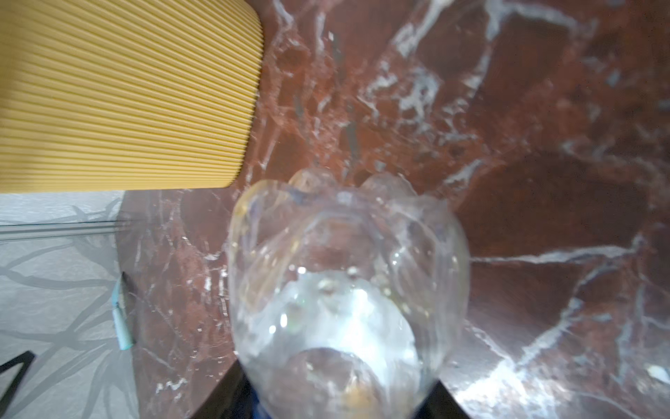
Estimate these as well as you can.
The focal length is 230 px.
what depth is the surface at (438, 90) at
Roughly is fine. The camera is separated from the surface at (438, 90) by 6 inches.
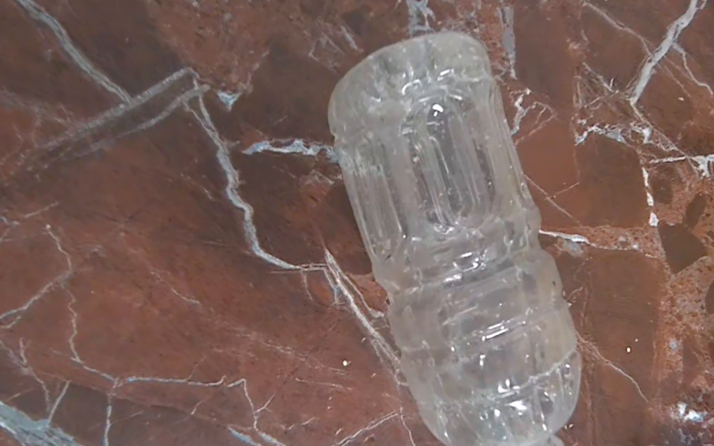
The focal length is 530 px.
what depth is the surface at (608, 19) at
Roughly is fine. The camera is separated from the surface at (608, 19) by 10 inches.
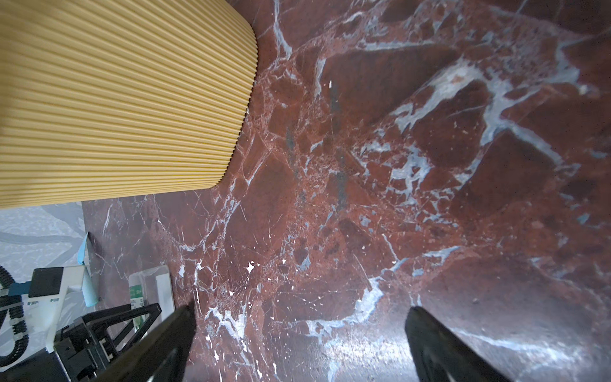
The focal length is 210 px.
what depth is the surface at (260, 288) at
Roughly is fine. The camera is separated from the surface at (260, 288) by 9 inches.
